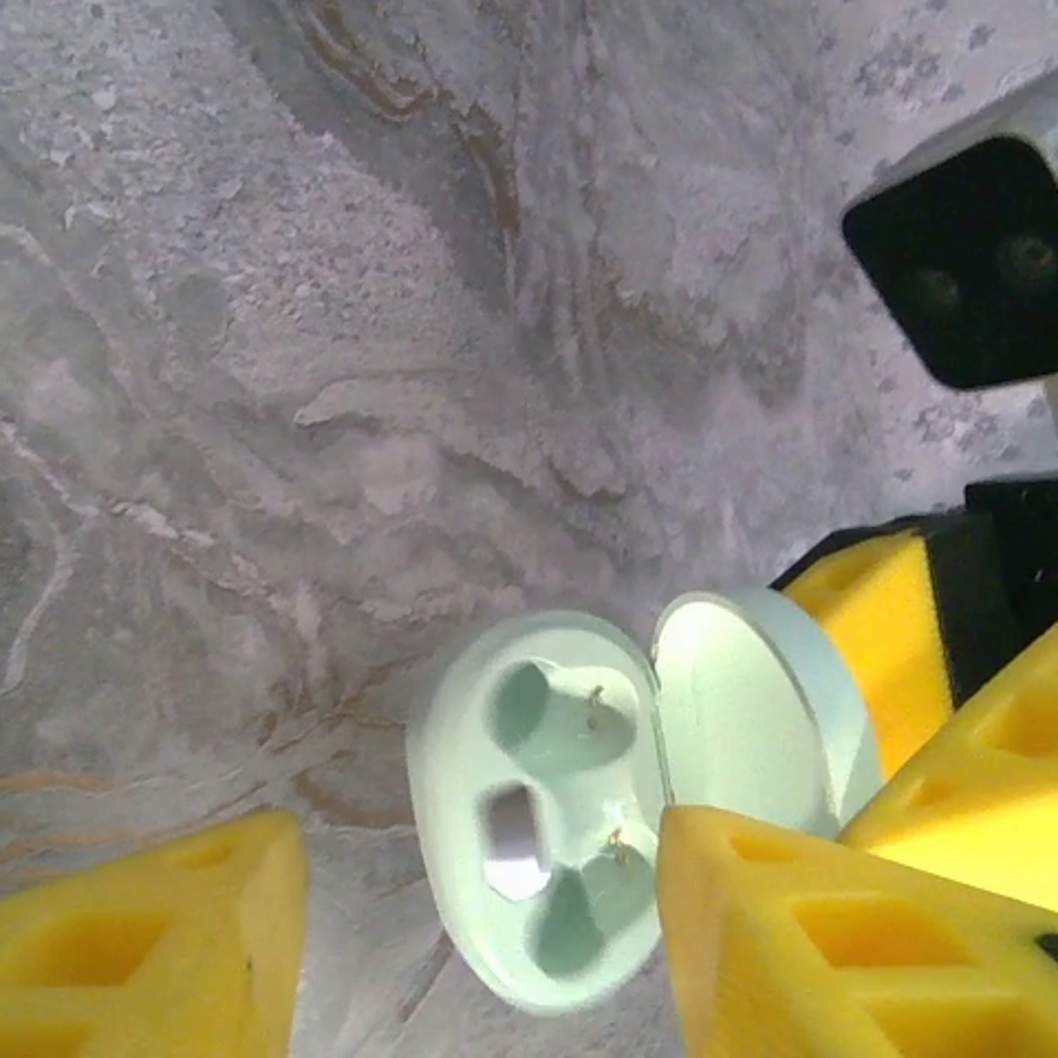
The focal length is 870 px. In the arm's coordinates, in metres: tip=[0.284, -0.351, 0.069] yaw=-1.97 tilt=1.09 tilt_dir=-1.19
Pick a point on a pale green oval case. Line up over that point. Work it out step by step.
Pale green oval case: at (554, 739)
Going straight down, the gripper lands at: (184, 825)
Gap right in the image ≈ 0.026 m
Gap up in the image ≈ 0.012 m
Image right, in the arm's axes = (cos(yaw), sin(yaw)) = (cos(-1.97), sin(-1.97)) = (-0.389, -0.921)
Image up, in the arm's axes = (-sin(yaw), cos(yaw)) = (0.921, -0.389)
Move = gap right * image right + gap up * image up = 0.026 * (-0.389, -0.921) + 0.012 * (0.921, -0.389) = (0.001, -0.029) m
Target = tip + move = (0.284, -0.351) + (0.001, -0.029) = (0.285, -0.380) m
Distance to move = sqrt(0.001^2 + (-0.029)^2) = 0.029 m
Lined up before moving (within 0.02 m)? 0.029 >= 0.02, so no
